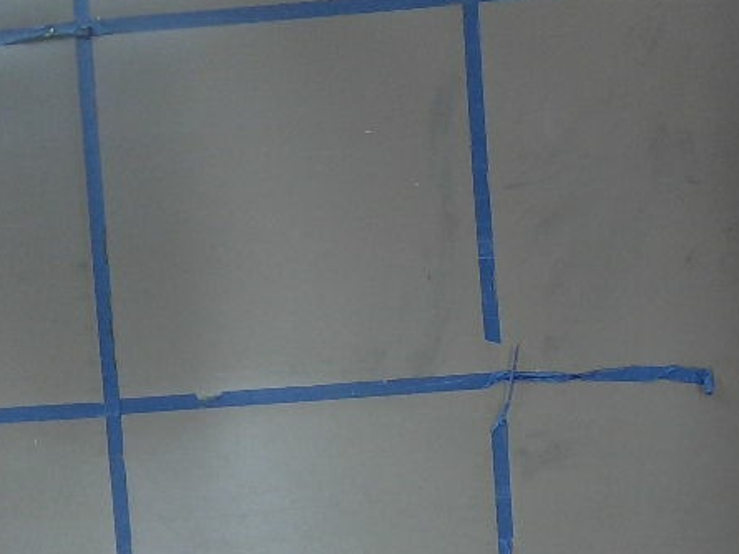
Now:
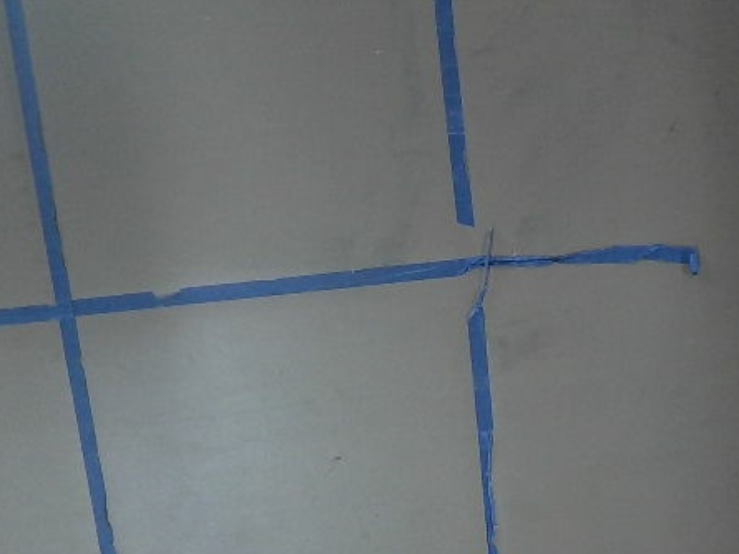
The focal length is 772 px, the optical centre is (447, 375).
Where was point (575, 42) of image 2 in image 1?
[598, 180]
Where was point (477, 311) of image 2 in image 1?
[501, 422]
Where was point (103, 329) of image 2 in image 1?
[146, 427]
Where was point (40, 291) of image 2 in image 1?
[91, 389]
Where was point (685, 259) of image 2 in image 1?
[699, 380]
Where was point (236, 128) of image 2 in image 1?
[284, 247]
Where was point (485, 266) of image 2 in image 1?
[510, 380]
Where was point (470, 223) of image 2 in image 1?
[497, 340]
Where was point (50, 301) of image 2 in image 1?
[99, 399]
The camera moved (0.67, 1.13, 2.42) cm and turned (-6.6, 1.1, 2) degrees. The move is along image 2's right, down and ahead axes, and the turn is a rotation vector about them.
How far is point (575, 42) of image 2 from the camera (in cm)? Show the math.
In image 1: (598, 180)
Lens distortion: small
Corrected for the turn = (598, 180) rotated by (6.6, -1.1, -2) degrees = (579, 78)
Shift in y = 78 − 42 = 36 px
Pixels from centre = 78 − 375 = -297 px
Depth = (focal length × move down − pixels from centre × move ahead) / shift = (772 × 1.13 − (-297) × 2.42) / 36 = (872.36 − (-718.74)) / 36 = 1591.1 / 36 = 44.2 cm
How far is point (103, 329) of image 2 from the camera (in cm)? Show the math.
In image 1: (146, 427)
Lens distortion: small
Corrected for the turn = (146, 427) rotated by (6.6, -1.1, -2) degrees = (130, 349)
Shift in x = 130 − 103 = 27 px
Pixels from centre = 130 − 447 = -317 px
Depth = (focal length × move right − pixels from centre × move ahead) / shift = (772 × 0.67 − (-317) × 2.42) / 27 = (517.24 − (-767.14)) / 27 = 1284.38 / 27 = 47.6 cm
